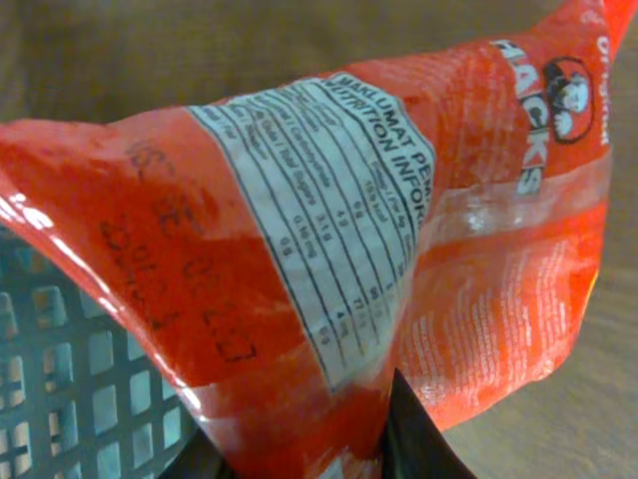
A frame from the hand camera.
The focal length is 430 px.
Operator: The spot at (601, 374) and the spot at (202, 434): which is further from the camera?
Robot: spot at (601, 374)
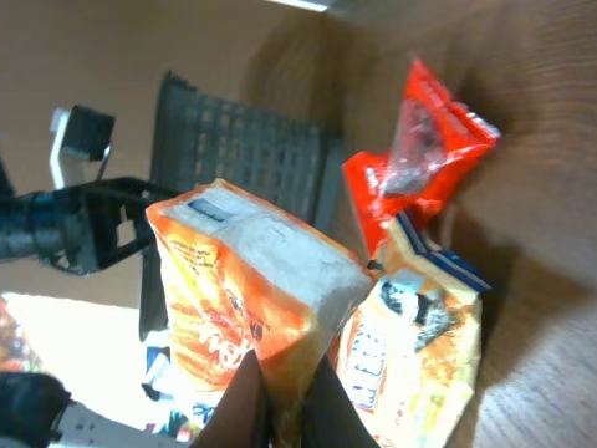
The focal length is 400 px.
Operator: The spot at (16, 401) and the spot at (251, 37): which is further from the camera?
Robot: spot at (251, 37)
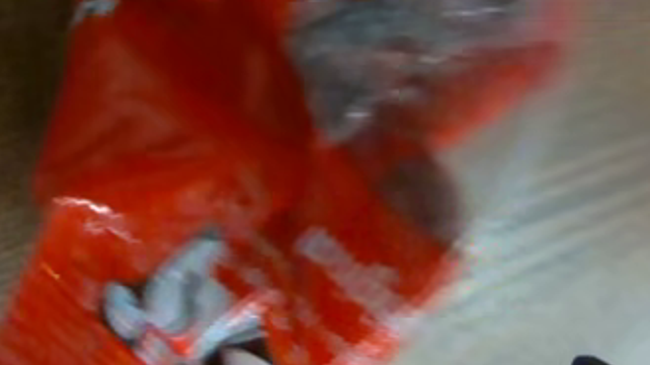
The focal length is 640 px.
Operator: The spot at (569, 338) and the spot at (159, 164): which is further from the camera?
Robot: spot at (569, 338)
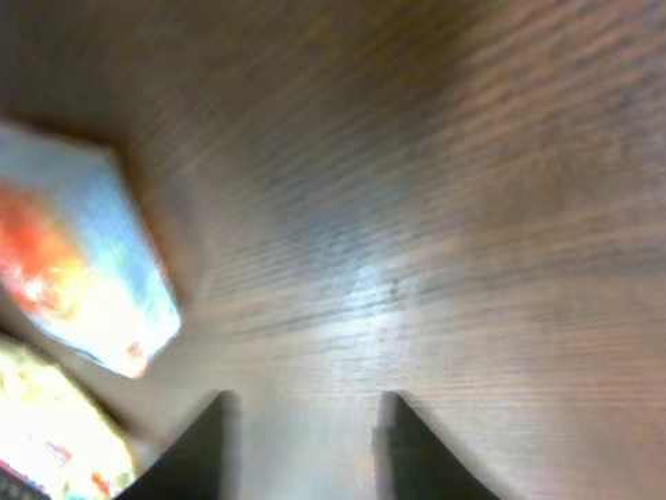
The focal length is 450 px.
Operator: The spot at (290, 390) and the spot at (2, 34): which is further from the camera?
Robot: spot at (290, 390)
